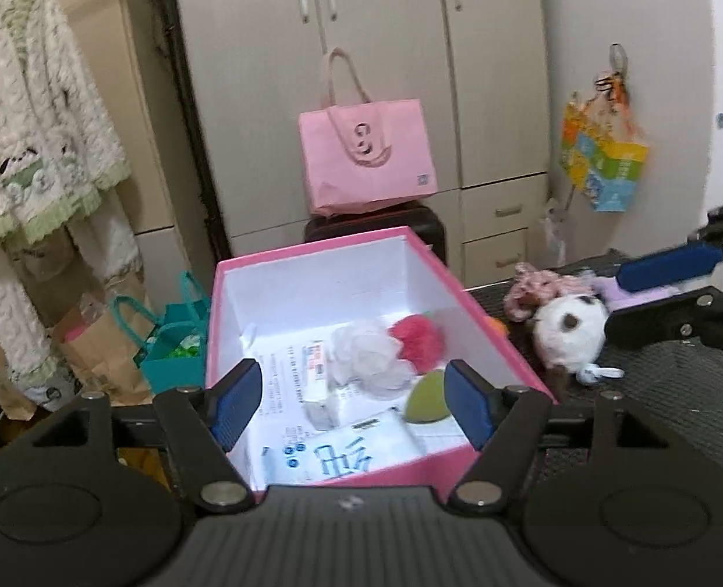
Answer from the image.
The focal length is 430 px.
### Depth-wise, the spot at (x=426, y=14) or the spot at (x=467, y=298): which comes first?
the spot at (x=467, y=298)

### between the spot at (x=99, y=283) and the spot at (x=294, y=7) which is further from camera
the spot at (x=99, y=283)

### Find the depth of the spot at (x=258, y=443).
360 mm

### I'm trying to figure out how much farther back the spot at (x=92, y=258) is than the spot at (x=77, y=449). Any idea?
1011 mm

